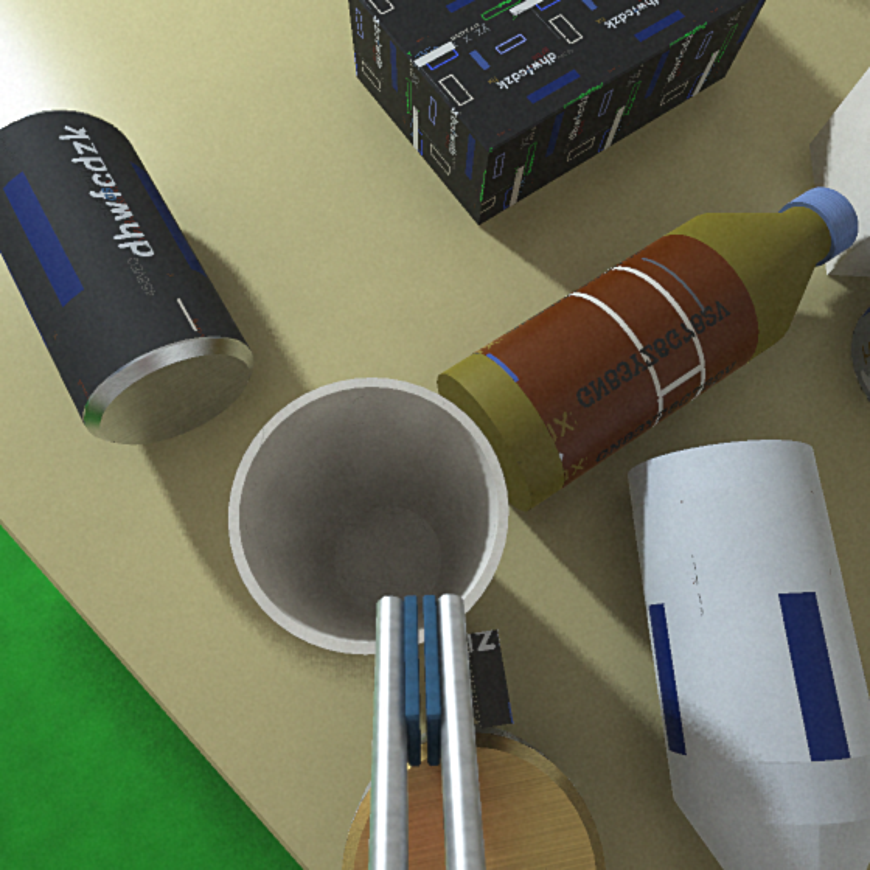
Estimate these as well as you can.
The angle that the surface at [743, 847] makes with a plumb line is 33°.
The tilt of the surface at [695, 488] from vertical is 51°.
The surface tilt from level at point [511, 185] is 90°.
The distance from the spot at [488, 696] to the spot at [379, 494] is 90 millimetres.
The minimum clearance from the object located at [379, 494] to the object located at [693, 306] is 20 millimetres.
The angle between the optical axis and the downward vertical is 17°.
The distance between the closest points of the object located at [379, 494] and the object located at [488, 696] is 9 millimetres.
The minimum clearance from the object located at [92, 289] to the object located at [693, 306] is 73 millimetres.
